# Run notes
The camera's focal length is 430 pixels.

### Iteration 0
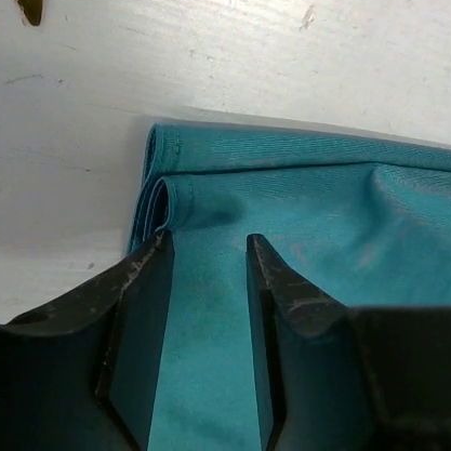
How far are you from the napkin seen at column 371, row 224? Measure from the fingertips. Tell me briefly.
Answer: My estimate: 8.3cm.

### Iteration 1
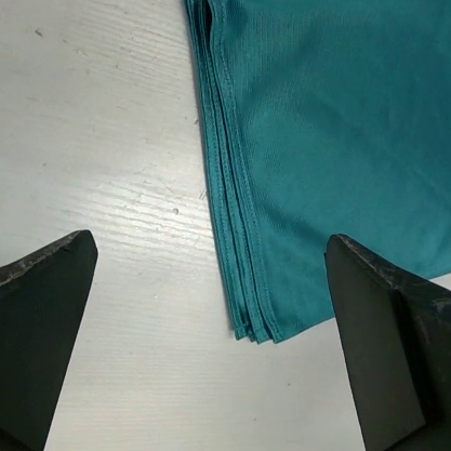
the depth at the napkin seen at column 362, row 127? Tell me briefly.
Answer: About 29.1cm.

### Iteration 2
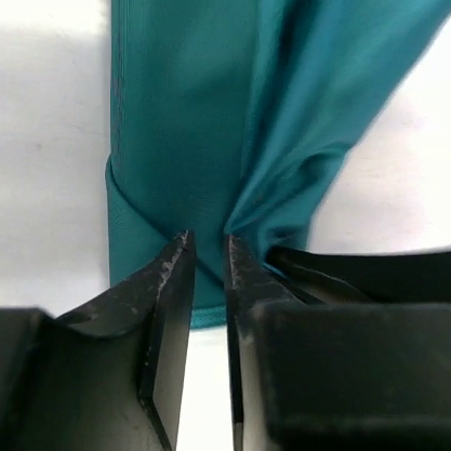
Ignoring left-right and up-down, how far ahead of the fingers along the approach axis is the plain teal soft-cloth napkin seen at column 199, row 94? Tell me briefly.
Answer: Roughly 5.1cm ahead of the tips.
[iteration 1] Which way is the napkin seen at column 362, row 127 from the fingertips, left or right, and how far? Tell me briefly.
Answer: Just about 9.9cm to the right.
